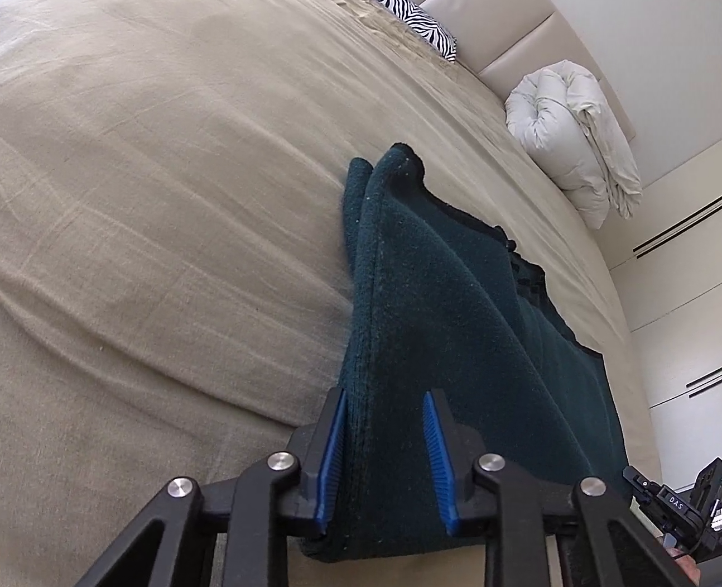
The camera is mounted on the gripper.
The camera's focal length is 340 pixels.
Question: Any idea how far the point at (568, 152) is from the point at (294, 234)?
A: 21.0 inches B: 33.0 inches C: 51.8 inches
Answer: C

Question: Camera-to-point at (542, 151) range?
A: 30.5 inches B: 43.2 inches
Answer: B

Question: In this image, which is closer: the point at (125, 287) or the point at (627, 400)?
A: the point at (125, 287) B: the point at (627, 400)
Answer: A

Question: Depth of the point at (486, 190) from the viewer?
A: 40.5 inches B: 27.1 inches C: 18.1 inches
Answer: C

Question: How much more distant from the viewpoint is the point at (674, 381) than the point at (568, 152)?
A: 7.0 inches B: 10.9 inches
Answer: A

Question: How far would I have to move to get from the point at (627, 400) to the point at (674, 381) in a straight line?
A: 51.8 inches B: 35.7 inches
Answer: A

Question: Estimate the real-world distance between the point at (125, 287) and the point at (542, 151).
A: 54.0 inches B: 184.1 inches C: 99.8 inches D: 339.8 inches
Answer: A

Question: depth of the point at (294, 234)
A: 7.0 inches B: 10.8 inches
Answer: A

